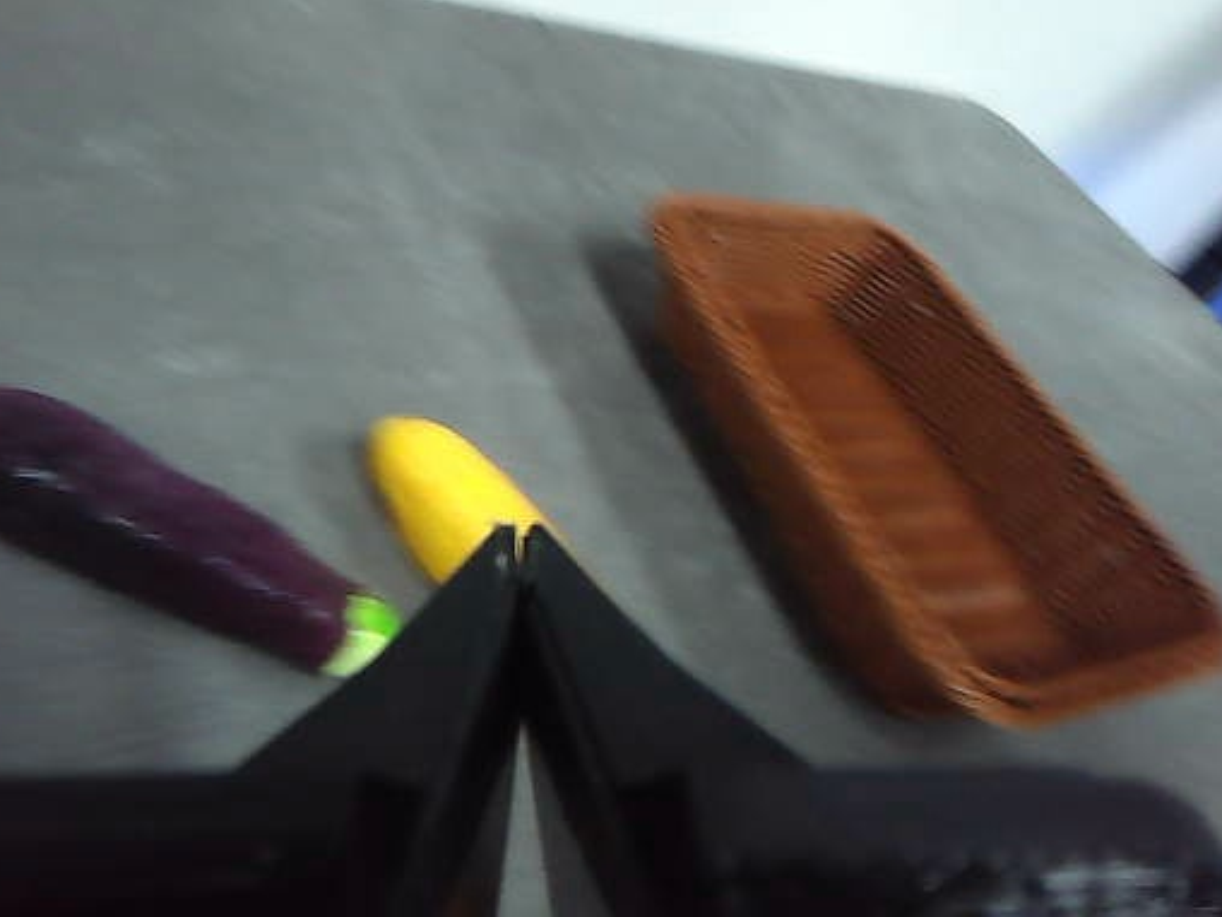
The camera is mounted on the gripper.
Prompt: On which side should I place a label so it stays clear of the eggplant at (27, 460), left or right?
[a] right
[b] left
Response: [a] right

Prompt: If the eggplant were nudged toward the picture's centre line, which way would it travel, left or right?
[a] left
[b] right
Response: [b] right

